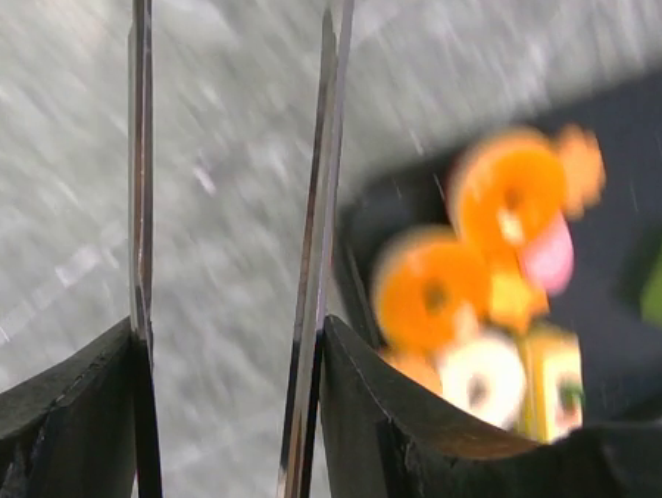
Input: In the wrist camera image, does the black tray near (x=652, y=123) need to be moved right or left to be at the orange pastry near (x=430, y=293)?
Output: left
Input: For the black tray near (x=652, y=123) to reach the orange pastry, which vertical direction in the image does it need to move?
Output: down
